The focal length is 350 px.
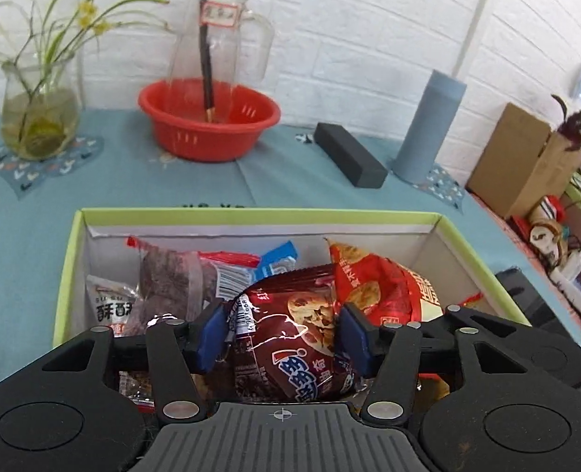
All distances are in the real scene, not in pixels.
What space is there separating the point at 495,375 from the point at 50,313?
270 millimetres

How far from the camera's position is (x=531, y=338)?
0.411ft

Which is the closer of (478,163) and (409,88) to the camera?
(409,88)

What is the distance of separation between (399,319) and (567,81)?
39.52 inches

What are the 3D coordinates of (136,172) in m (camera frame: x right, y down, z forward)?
(-0.178, -0.073, 0.370)

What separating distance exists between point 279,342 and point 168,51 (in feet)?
1.556

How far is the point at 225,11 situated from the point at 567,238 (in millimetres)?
842

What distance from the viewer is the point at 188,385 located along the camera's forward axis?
6.9 cm

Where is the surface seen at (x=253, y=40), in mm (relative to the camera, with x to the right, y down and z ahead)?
(-47, -249, 391)

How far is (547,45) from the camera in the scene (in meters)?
0.586

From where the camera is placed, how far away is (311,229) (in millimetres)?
245

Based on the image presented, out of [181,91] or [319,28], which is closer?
[181,91]

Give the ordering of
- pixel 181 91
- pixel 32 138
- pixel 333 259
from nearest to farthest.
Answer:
pixel 333 259
pixel 32 138
pixel 181 91

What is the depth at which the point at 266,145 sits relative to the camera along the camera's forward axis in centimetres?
49.6

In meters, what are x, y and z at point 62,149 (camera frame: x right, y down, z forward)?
(-0.286, -0.107, 0.358)

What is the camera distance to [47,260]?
243 millimetres

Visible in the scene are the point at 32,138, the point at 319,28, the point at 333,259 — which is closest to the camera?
the point at 333,259

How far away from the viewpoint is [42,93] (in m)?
0.306

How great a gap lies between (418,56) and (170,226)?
57.4 centimetres

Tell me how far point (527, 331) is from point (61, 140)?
46.8 cm

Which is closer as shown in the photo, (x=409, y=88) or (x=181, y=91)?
(x=181, y=91)

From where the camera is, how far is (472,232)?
47.3cm

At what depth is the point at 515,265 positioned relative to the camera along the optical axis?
430 millimetres
